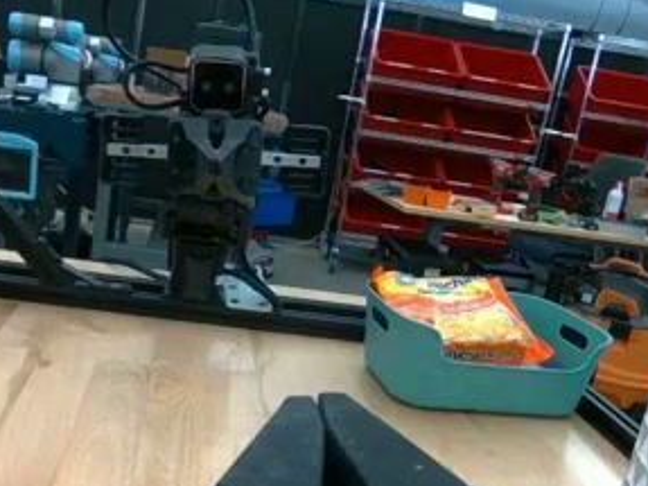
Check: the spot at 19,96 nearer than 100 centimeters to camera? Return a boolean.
False
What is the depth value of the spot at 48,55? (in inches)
104 inches
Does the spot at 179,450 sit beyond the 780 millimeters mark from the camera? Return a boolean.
False
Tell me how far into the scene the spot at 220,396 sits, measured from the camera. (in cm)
57 centimeters
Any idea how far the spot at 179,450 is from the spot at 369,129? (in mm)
4016 millimeters
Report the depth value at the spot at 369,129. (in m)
4.40 meters
